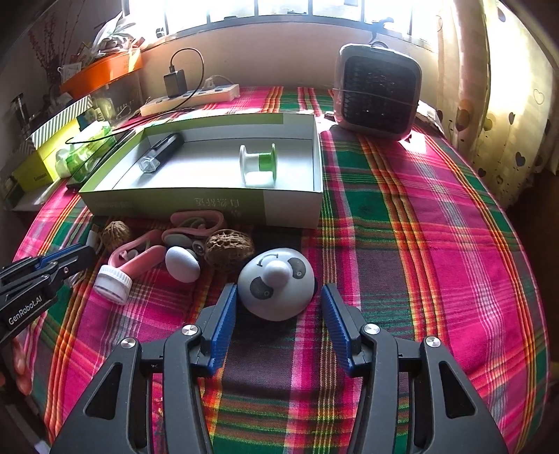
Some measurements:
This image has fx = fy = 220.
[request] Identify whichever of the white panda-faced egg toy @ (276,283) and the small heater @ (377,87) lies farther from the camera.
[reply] The small heater
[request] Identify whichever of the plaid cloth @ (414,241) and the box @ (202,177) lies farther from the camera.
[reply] The box
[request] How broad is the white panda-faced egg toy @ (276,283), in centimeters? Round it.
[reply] Roughly 4 centimeters
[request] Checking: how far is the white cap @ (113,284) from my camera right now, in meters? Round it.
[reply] Roughly 0.11 meters
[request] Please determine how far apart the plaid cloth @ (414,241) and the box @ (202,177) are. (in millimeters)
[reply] Roughly 203 millimeters
